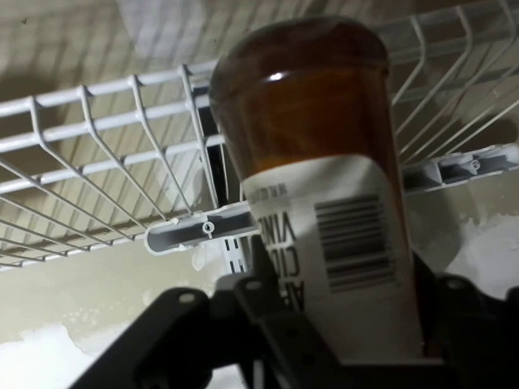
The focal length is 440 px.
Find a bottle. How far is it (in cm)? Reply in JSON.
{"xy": [299, 94], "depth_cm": 12.8}
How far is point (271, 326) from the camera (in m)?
0.098
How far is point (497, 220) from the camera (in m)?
0.547
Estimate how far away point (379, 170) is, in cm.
13.3
